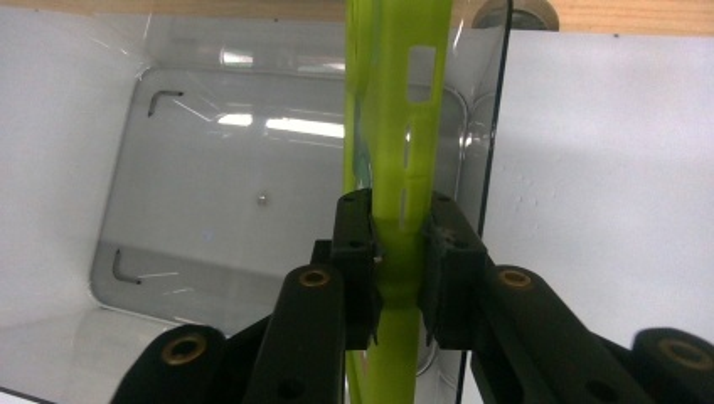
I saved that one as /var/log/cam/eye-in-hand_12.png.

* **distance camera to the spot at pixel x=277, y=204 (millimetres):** 222
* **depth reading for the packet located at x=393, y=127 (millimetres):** 77
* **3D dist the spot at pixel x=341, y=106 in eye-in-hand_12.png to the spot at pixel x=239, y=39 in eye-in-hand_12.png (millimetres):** 86
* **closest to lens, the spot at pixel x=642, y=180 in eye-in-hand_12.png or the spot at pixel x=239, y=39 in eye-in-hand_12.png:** spot at pixel x=642, y=180 in eye-in-hand_12.png
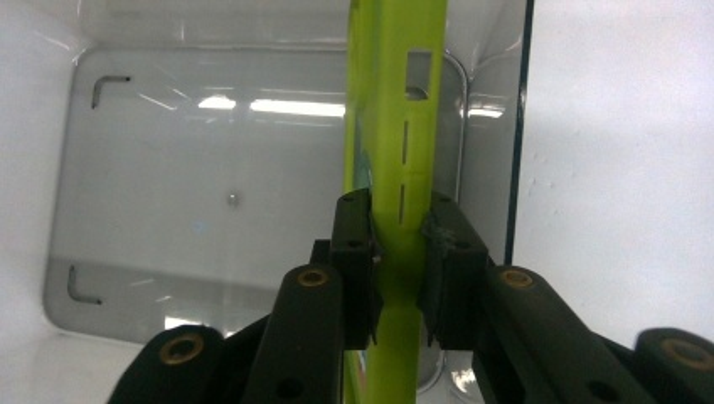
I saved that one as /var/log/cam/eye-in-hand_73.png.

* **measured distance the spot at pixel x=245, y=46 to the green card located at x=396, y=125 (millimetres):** 152
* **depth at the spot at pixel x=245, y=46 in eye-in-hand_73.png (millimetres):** 196
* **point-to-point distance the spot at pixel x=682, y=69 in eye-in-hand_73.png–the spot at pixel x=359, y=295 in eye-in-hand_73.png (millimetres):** 184
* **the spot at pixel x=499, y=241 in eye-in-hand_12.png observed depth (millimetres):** 197
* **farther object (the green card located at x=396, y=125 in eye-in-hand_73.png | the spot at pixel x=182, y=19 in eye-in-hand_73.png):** spot at pixel x=182, y=19 in eye-in-hand_73.png
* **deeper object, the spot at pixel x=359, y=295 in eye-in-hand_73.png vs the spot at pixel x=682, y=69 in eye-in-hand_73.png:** spot at pixel x=682, y=69 in eye-in-hand_73.png
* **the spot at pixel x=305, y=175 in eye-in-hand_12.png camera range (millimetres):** 221
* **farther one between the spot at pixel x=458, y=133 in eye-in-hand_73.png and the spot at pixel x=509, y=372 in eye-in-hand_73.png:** spot at pixel x=458, y=133 in eye-in-hand_73.png
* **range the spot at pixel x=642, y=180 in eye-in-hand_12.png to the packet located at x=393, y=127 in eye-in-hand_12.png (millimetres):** 179
